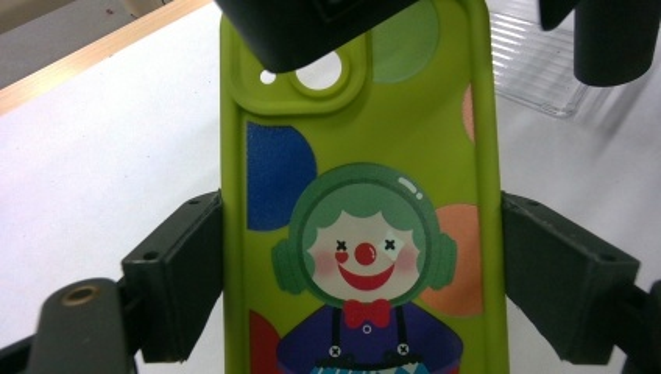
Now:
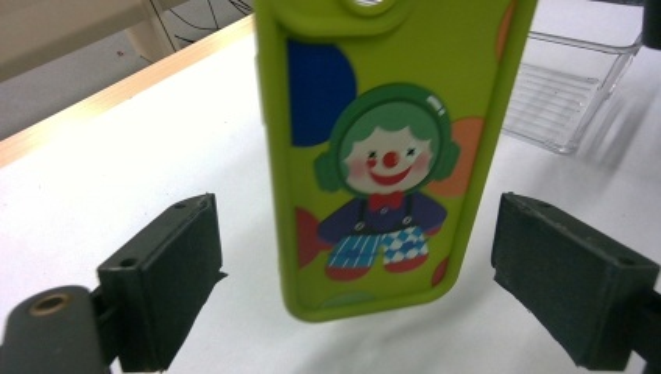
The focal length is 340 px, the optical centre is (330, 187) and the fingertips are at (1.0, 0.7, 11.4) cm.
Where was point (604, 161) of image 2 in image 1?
[602, 125]
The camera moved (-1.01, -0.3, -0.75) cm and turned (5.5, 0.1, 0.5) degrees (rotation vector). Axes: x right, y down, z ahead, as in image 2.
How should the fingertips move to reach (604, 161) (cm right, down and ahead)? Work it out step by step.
In image 1: (602, 125)
Lens distortion: small
Corrected for the turn = (602, 125) rotated by (-5.5, -0.1, -0.5) degrees = (597, 156)
Disparity in x = 597 − 604 = -7 px, too small to triangulate
Estimated depth ≈ 22.5 cm
Right of the camera ≈ 18.3 cm
Down from the camera ≈ -1.8 cm
From the fingertips = (right, down, depth) − fingertips = (18.3, -1.8, 22.5) − (1.0, 0.7, 11.4) = (17.3, -2.5, 11.1) cm
Would the fingertips close on that exact spot? no
